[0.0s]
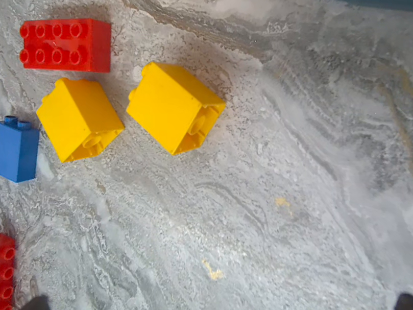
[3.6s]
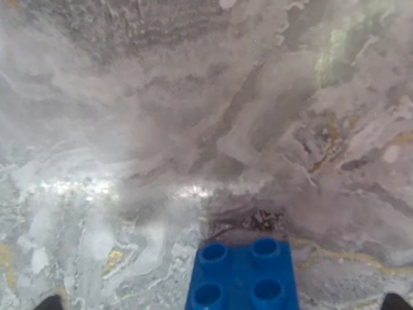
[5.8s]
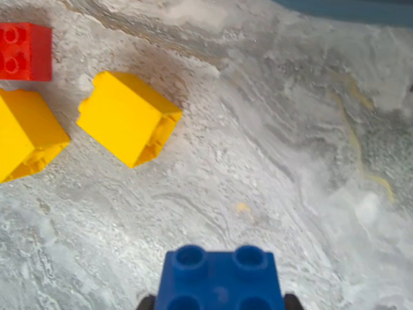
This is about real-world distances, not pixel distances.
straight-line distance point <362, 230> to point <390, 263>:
2.0 centimeters
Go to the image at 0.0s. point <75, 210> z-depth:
26.9 centimeters
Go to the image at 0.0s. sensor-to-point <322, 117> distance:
17.8 centimeters
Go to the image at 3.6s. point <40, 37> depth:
9.9 centimeters
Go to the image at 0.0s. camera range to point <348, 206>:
17.9 centimeters
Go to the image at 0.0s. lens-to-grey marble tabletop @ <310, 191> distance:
18.6 centimeters
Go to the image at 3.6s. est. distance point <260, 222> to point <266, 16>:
6.0 centimeters
